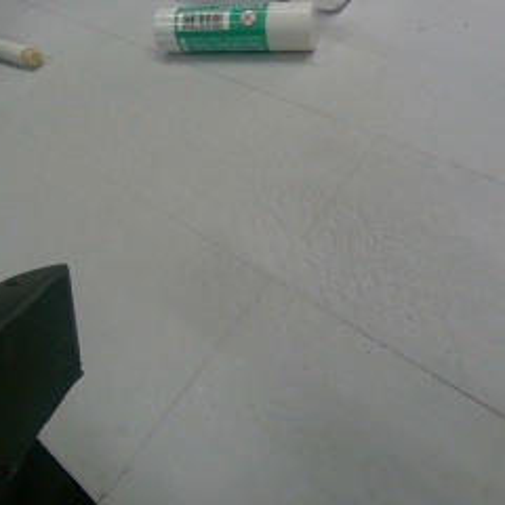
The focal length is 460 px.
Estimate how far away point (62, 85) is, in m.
0.296
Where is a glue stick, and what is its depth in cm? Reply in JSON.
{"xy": [255, 26], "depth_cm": 25.6}
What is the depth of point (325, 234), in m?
0.207
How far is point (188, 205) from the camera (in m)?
0.229
